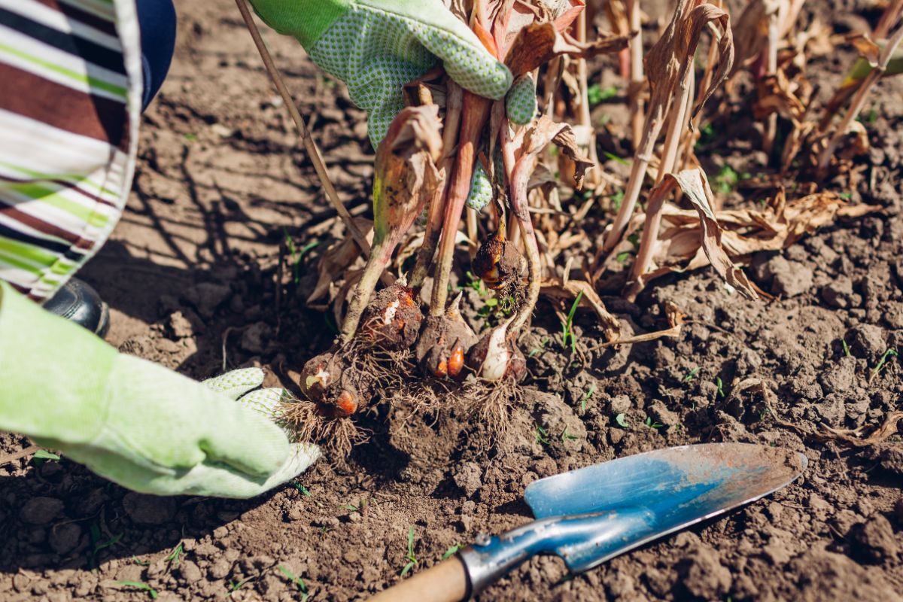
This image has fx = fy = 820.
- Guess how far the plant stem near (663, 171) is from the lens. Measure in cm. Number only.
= 64.0
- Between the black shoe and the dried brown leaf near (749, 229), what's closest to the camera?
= black shoe
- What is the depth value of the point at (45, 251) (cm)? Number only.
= 49.8
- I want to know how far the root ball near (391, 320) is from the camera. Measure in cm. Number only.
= 57.7
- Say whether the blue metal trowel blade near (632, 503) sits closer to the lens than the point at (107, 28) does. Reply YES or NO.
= NO
